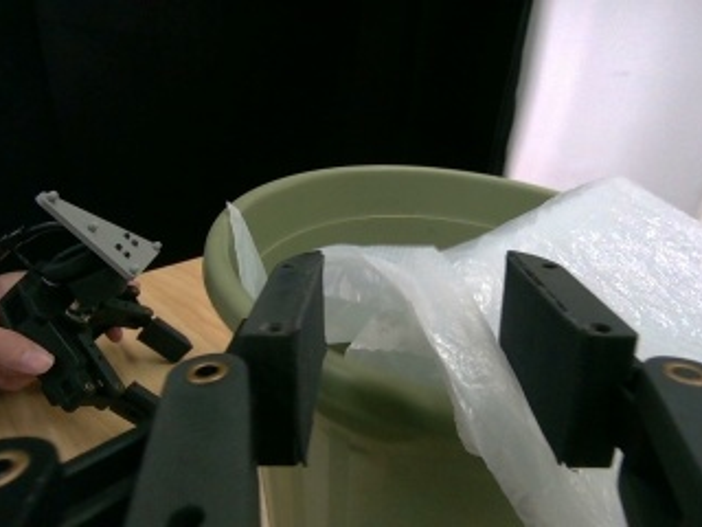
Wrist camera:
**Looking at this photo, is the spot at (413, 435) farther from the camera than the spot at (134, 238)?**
No.

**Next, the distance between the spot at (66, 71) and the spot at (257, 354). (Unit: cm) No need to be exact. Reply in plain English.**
Straight line: 121 centimetres.

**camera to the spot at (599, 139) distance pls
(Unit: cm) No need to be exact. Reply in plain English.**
Approximately 166 centimetres.

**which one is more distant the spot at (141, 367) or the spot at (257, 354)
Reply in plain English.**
The spot at (141, 367) lies farther out.

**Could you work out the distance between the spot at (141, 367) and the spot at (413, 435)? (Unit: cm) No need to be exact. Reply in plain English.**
Roughly 36 centimetres.

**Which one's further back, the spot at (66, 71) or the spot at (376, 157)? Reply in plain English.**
The spot at (376, 157) is the farther one.

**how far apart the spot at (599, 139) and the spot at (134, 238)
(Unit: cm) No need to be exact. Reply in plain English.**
My estimate is 173 centimetres.

